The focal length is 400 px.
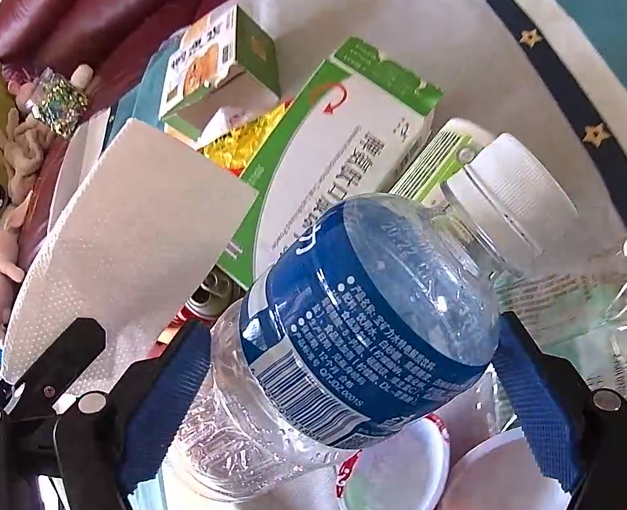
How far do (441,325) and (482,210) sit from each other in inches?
1.03

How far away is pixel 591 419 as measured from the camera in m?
0.062

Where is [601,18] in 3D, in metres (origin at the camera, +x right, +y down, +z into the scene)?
(0.195, -0.158, 0.186)

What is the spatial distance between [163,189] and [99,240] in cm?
3.6

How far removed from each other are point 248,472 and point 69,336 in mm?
94

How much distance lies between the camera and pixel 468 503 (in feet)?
0.539

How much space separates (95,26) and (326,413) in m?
1.246

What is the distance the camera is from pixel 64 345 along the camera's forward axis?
14.6 cm

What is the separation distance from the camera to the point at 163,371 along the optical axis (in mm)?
89

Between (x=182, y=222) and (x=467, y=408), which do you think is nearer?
(x=182, y=222)

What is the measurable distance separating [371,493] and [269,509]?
0.076 m

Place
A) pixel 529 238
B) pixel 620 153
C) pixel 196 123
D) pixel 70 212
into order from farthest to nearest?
1. pixel 196 123
2. pixel 620 153
3. pixel 70 212
4. pixel 529 238

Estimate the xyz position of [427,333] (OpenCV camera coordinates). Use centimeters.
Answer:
(2.4, 1.7, 8.1)

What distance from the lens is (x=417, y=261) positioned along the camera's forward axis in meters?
0.085

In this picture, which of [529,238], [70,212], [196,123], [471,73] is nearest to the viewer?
[529,238]

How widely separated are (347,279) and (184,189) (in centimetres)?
10.5

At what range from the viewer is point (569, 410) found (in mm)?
65

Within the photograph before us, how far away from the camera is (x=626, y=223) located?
160mm

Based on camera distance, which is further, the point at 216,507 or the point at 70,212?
the point at 216,507

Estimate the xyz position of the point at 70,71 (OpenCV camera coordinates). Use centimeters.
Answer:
(-79.1, -55.1, 101.1)

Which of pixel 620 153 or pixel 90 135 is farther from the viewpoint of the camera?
pixel 90 135

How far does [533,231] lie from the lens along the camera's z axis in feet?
0.257

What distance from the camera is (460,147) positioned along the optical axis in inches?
6.93
